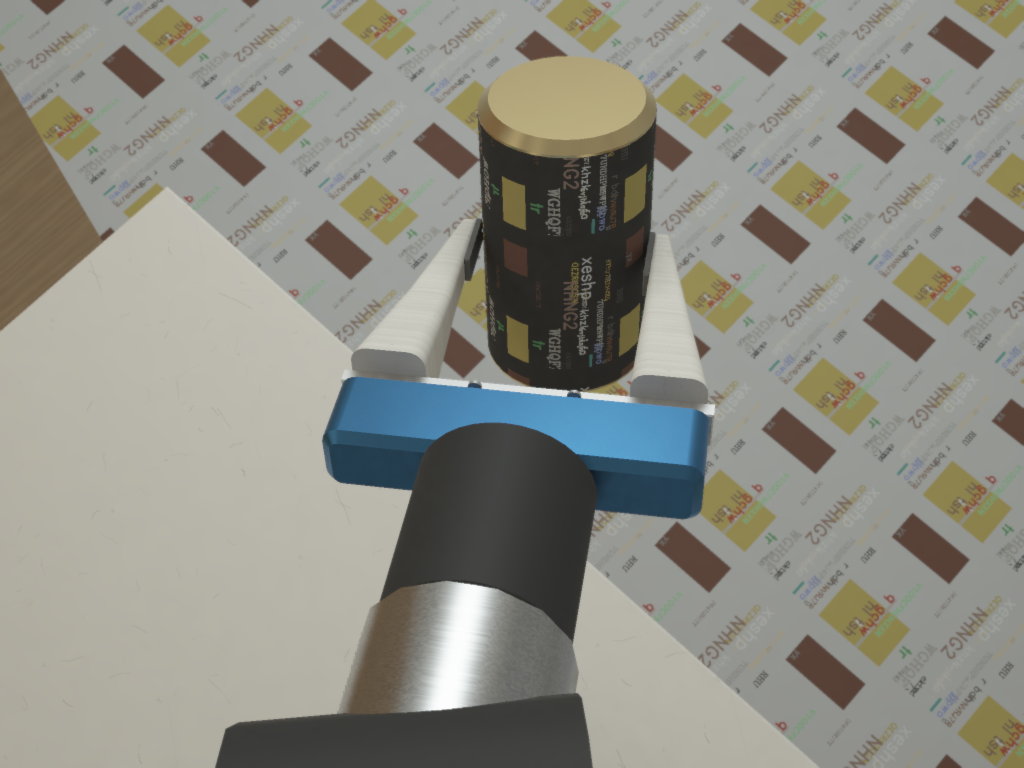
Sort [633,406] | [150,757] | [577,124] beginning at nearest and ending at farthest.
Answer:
[633,406], [577,124], [150,757]

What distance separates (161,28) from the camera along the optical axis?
5.896 ft

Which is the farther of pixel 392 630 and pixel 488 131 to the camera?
pixel 488 131

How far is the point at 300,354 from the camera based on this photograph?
853 millimetres

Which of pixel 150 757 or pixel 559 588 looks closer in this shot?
pixel 559 588

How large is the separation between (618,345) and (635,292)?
0.92 inches

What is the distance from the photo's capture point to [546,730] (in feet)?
1.169

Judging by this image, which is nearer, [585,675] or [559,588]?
[559,588]

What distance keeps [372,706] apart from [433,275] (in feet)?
0.677

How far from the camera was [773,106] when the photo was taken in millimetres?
1747

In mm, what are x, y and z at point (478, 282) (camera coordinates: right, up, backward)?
(-38, 116, -1665)

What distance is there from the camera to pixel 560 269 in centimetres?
54.5

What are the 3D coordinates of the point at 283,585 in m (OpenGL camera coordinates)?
(-0.126, -0.111, -0.802)

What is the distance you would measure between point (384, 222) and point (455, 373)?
209mm

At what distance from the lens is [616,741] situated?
76.9cm

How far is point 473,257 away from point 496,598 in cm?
19.5

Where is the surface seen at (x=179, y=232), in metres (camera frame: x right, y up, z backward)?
(-0.202, 0.092, -0.883)

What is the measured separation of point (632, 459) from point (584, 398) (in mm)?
32

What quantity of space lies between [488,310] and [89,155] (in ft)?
4.158

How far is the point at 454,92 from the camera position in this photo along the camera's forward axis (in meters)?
1.759

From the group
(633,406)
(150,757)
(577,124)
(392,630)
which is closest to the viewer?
(392,630)

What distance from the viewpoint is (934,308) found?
1647mm

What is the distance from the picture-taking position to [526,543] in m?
0.420
